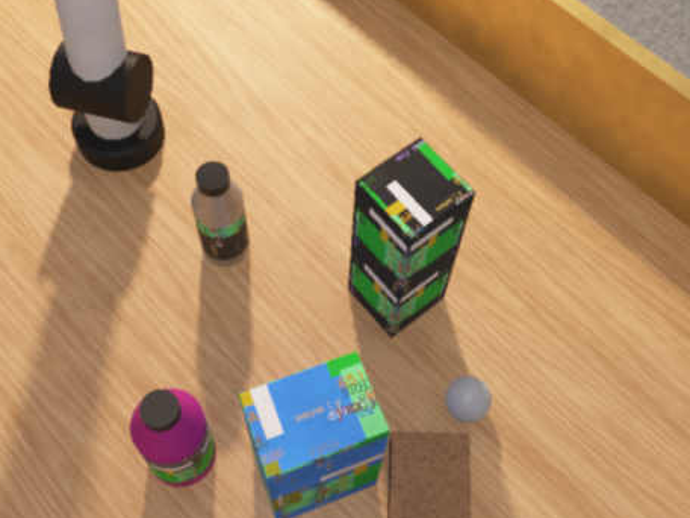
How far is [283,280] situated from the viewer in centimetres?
87.7

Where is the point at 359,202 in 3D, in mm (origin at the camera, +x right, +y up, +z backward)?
(12, 46, -712)

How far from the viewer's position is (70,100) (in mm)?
845

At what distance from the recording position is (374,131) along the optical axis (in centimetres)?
96.3

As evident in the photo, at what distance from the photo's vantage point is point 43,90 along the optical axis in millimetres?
975

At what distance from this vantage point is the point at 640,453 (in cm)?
80.6

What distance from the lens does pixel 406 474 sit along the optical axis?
0.756 m

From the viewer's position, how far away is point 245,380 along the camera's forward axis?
829 mm

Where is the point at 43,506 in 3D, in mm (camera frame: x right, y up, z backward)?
(-259, -212, -774)

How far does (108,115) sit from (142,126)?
0.064 meters

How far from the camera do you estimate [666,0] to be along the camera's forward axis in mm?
2288

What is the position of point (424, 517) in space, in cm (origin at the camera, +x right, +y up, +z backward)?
(6.7, -21.6, -74.0)

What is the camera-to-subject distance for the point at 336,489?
0.742 meters

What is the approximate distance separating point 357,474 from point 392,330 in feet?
0.518
